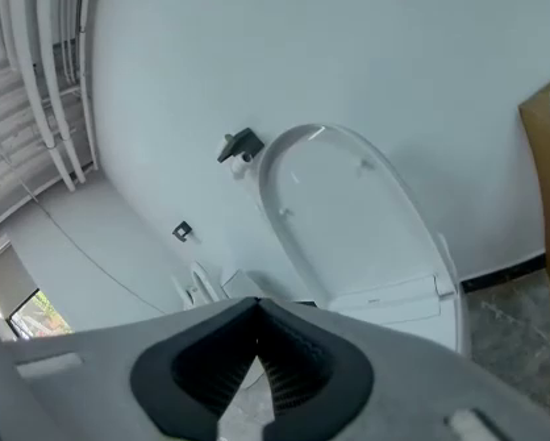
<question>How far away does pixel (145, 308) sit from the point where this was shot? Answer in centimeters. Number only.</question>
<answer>203.4</answer>
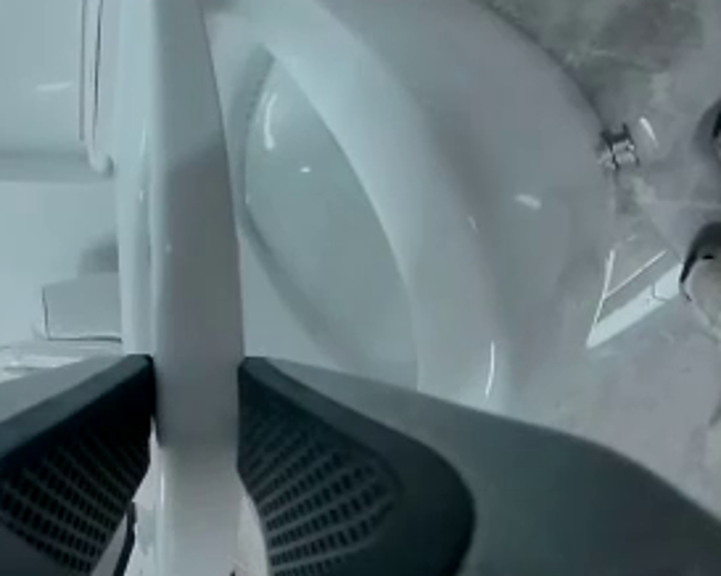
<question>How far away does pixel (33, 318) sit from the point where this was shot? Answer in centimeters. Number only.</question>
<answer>116.4</answer>
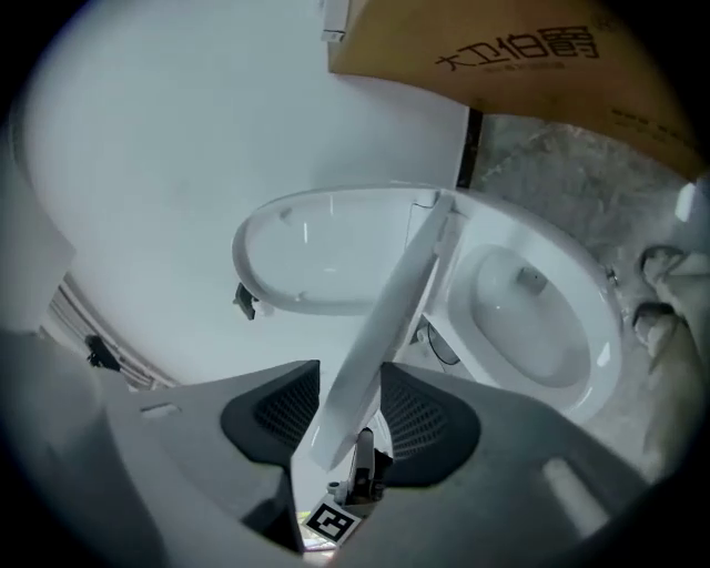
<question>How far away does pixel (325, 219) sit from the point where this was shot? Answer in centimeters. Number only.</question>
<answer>39.2</answer>
